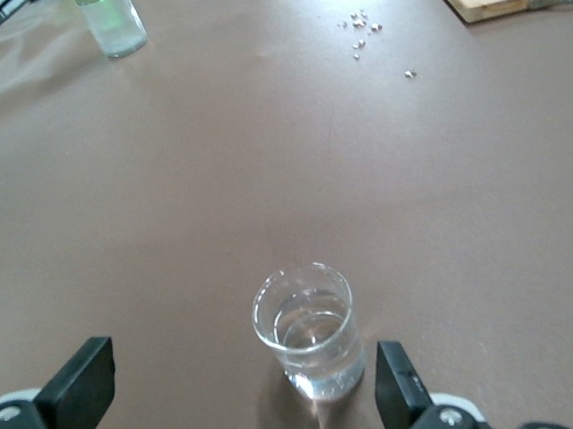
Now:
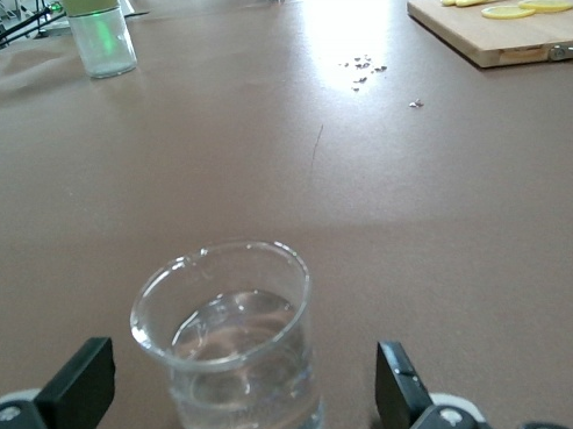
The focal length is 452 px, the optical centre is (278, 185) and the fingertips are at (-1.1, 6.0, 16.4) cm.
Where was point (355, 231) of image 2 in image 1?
[370, 214]
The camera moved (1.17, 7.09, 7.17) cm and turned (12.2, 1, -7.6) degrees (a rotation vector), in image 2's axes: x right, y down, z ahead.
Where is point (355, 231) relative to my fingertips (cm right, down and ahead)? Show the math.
In image 1: (370, 214)
Lens distortion: small
Corrected for the turn = (370, 214) rotated by (-12.2, -1, 7.6) degrees = (354, 325)
Parallax in y = 325 − 231 = 94 px
Pixels from centre = 325 − 185 = 140 px
Depth = (focal length × move down − pixels from centre × move ahead) / parallax = (452 × 7.09 − 140 × 7.17) / 94 = (3204.68 − 1003.8) / 94 = 2200.88 / 94 = 23.4 cm
Right of the camera = (x − centre x) × depth / focal length = (355 − 278) × 23.4 / 452 = 4.0 cm
Down from the camera = (y − centre y) × depth / focal length = (231 − 185) × 23.4 / 452 = 2.4 cm
Offset = (right, down, depth) − fingertips = (4.0, 2.4, 23.4) − (-1.1, 6.0, 16.4) = (5.1, -3.6, 7.0) cm
Between the fingers? no
